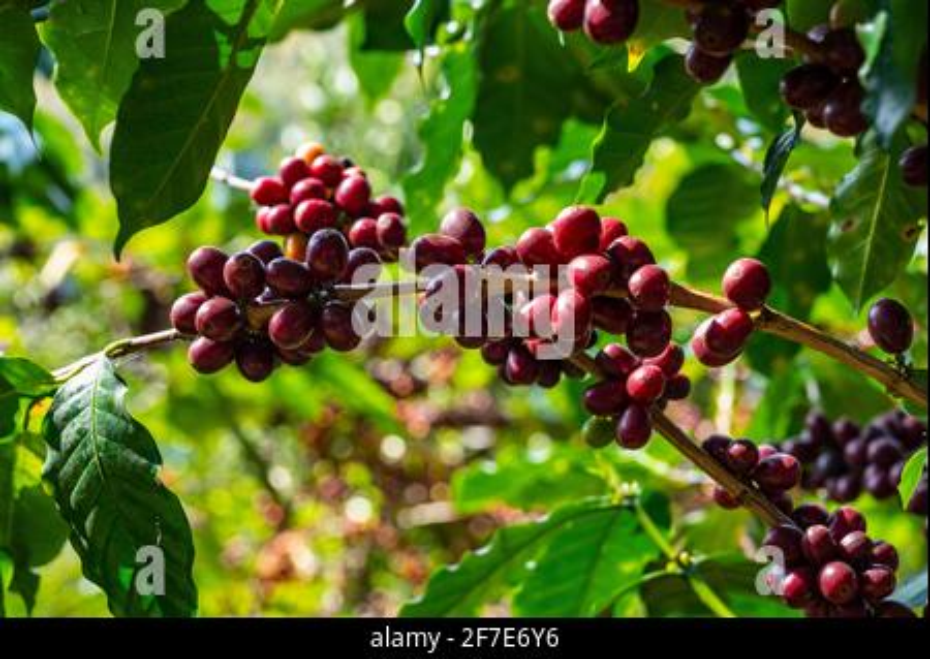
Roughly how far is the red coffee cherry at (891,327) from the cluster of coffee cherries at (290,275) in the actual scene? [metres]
The 3D distance between the red coffee cherry at (891,327) and the cluster of coffee cherries at (290,275) comes to 0.167 meters.
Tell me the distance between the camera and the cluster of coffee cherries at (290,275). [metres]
The camera is separated from the cluster of coffee cherries at (290,275) by 0.590 meters.
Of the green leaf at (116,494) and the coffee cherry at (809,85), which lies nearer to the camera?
Checking the green leaf at (116,494) against the coffee cherry at (809,85), the one with less depth is the coffee cherry.
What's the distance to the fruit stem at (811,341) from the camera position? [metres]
The fruit stem at (811,341) has a depth from the camera of 0.562 meters.
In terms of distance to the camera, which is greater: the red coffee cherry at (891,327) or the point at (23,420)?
Looking at the red coffee cherry at (891,327) and the point at (23,420), the one further back is the point at (23,420).
